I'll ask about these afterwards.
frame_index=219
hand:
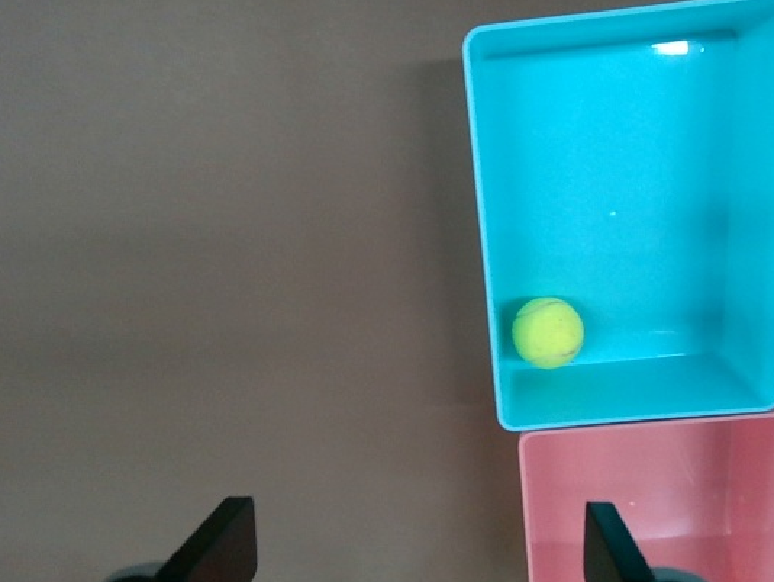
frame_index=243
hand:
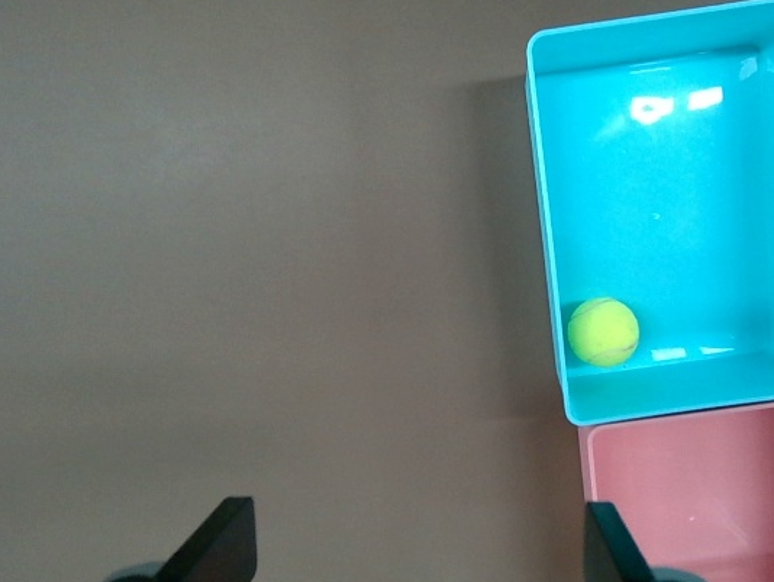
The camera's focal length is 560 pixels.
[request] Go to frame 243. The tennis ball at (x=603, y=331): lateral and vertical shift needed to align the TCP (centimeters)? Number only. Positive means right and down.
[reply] [+14.3, +0.0]
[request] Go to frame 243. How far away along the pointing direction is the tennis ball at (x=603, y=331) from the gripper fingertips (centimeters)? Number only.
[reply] 34.5
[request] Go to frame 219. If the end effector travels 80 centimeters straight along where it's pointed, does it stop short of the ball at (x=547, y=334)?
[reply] Nope.
